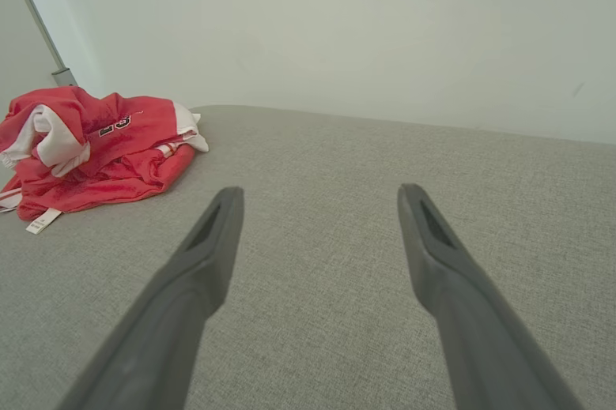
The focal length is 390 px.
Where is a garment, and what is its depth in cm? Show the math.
Location: (92, 150)
Opposite edges: (0, 161), (196, 124)
Size in pixels = sqrt((196 - 0)^2 + (161 - 124)^2) = 199 px
Physical size: about 22.9 cm
Distance from the camera = focal length * physical size / size in pixels = 390 * 22.9 / 199 = 44.9 cm
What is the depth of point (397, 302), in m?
0.24
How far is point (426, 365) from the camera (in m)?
0.20
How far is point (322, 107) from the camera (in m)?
0.71
